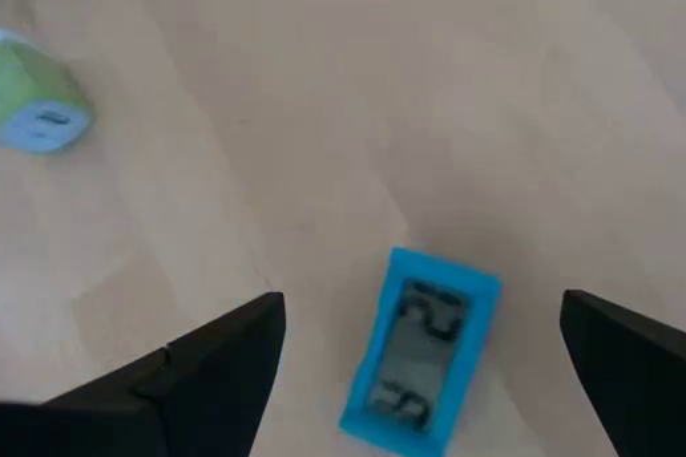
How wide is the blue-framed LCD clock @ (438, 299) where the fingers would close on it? 1.2 in
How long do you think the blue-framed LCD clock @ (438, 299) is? 2.3 in
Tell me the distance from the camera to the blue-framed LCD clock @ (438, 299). 5.3 in
